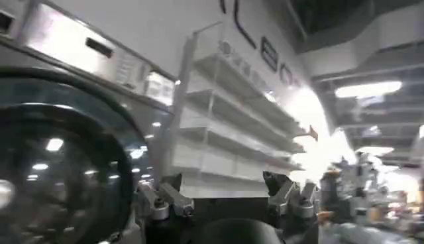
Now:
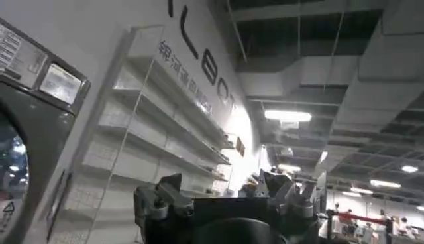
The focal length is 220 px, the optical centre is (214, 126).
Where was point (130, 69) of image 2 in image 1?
[197, 72]
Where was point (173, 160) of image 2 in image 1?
[249, 153]
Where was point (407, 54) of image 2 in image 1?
out of view
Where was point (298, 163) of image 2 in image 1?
[386, 143]
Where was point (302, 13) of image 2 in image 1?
out of view
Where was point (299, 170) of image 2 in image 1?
[389, 151]
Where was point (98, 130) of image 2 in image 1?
[181, 133]
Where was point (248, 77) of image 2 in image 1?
[311, 56]
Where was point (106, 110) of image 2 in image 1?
[184, 114]
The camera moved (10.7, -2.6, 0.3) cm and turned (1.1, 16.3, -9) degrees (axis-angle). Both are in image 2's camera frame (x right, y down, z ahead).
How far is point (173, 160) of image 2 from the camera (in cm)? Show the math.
In image 1: (249, 153)
Lens distortion: small
Without the rotation = (249, 153) rotated by (-1.1, -16.3, 9) degrees = (181, 157)
Parallax in x = 181 - 173 = 8 px, too small to triangulate
Estimated depth ≈ 280.3 cm
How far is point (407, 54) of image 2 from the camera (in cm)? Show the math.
In image 1: out of view, so can't triangulate
Estimated depth ≈ 337.1 cm
